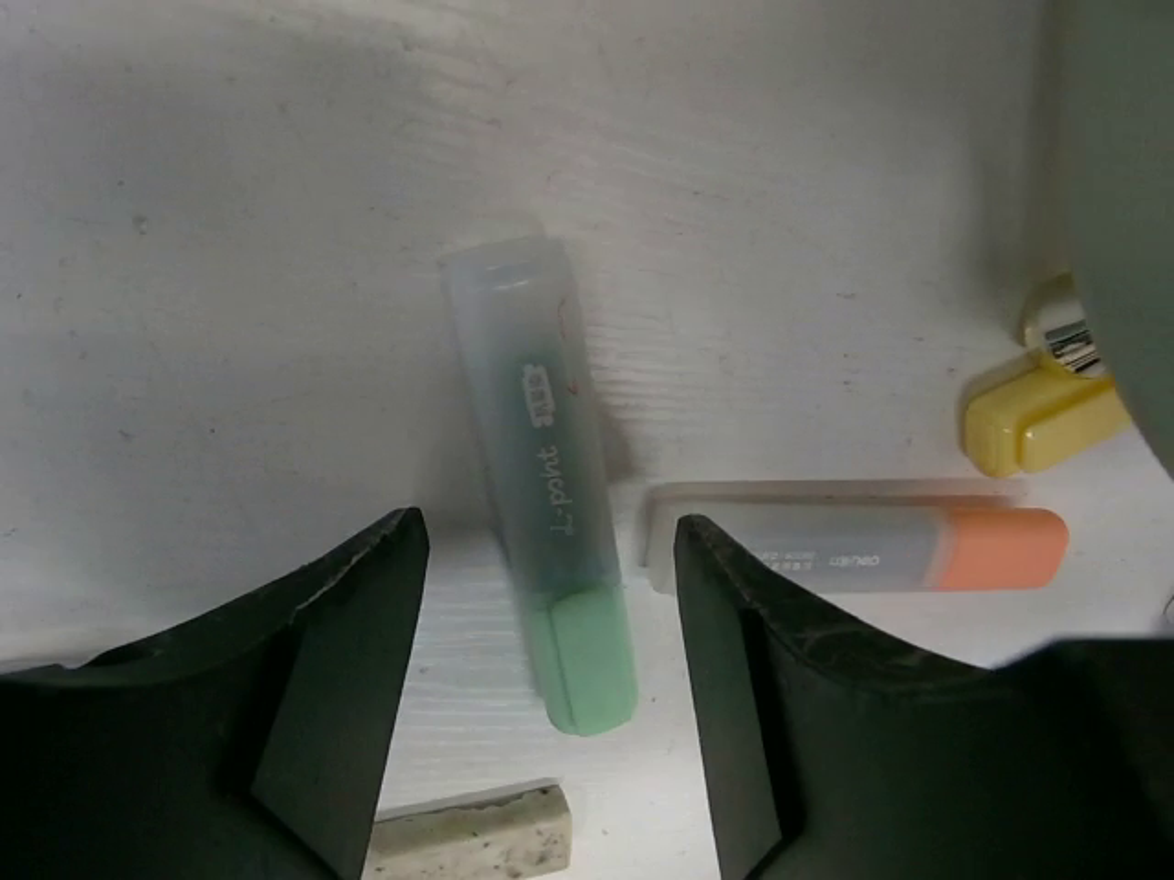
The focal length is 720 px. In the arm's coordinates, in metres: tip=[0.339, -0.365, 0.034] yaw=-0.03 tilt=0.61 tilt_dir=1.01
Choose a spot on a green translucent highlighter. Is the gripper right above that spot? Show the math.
Green translucent highlighter: at (525, 406)
Spot straight below the gripper: (547, 527)
Offset right in the image ≈ -0.004 m
Offset up in the image ≈ 0.026 m
Image right, in the arm's axes = (cos(yaw), sin(yaw)) = (cos(-0.03), sin(-0.03)) = (1.000, -0.030)
Image up, in the arm's axes = (-sin(yaw), cos(yaw)) = (0.030, 1.000)
Move = offset right × image right + offset up × image up = -0.004 × (1.000, -0.030) + 0.026 × (0.030, 1.000) = (-0.003, 0.026) m
Target = tip + move = (0.339, -0.365) + (-0.003, 0.026) = (0.336, -0.339) m
Distance to move = √((-0.003)² + 0.026²) = 0.026 m
Lined up (within 0.02 m)? 0.026 ≥ 0.02, so no
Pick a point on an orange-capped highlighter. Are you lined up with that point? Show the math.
Orange-capped highlighter: at (864, 547)
Spot straight below the gripper: (547, 527)
Offset right in the image ≈ 0.082 m
Offset up in the image ≈ -0.019 m
Image right, in the arm's axes = (cos(yaw), sin(yaw)) = (cos(-0.03), sin(-0.03)) = (1.000, -0.030)
Image up, in the arm's axes = (-sin(yaw), cos(yaw)) = (0.030, 1.000)
Move = offset right × image right + offset up × image up = 0.082 × (1.000, -0.030) + (-0.019) × (0.030, 1.000) = (0.081, -0.021) m
Target = tip + move = (0.339, -0.365) + (0.081, -0.021) = (0.420, -0.386) m
Distance to move = √(0.081² + (-0.021)²) = 0.084 m
Lined up (within 0.02 m)? 0.084 ≥ 0.02, so no
